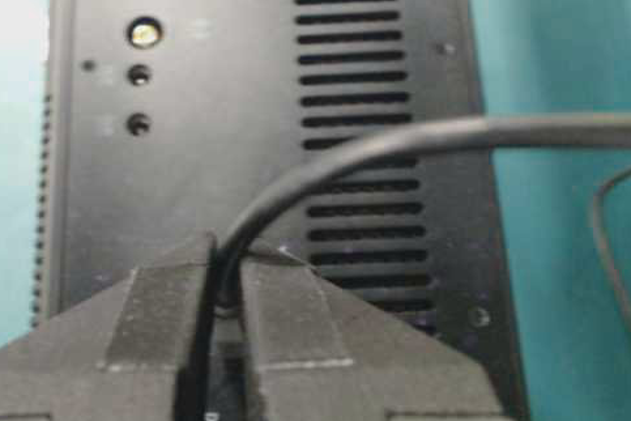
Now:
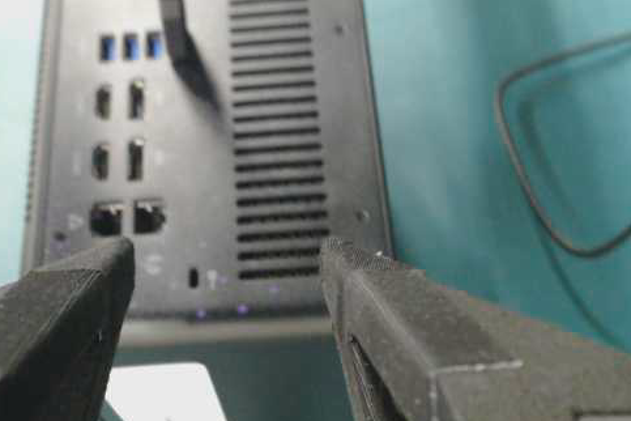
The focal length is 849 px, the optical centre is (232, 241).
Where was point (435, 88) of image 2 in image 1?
[520, 197]
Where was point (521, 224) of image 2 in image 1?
[626, 391]
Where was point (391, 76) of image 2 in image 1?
hidden
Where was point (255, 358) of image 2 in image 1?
out of view
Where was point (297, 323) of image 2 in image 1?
out of view
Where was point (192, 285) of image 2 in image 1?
out of view
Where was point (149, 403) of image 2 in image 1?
out of view
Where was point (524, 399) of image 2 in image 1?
on the gripper
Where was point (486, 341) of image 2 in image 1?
on the gripper
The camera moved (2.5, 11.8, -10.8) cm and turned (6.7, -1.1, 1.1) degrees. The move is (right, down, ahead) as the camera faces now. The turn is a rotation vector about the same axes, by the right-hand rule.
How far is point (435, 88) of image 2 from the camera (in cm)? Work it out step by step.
Match in image 1: (520, 197)
Lens distortion: small
With the camera's turn undone = (520, 197) rotated by (-6.7, 1.1, -1.1) degrees = (538, 291)
Shift in y = 291 - 88 = 203 px
Pixels from centre = 291 - 241 = 50 px
Depth = (focal length * move down - pixels from centre * move ahead) / shift = (849 * 11.8 - 50 * (-10.8)) / 203 = (10018.2 - (-540)) / 203 = 10558.2 / 203 = 52.0 cm
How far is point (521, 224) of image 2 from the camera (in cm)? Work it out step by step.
Match in image 1: (626, 391)
Lens distortion: small
With the camera's turn undone = (626, 391) rotated by (-6.7, 1.1, -1.1) degrees = (661, 490)
Shift in y = 490 - 224 = 266 px
Pixels from centre = 490 - 241 = 249 px
Depth = (focal length * move down - pixels from centre * move ahead) / shift = (849 * 11.8 - 249 * (-10.8)) / 266 = (10018.2 - (-2689.2)) / 266 = 12707.4 / 266 = 47.8 cm
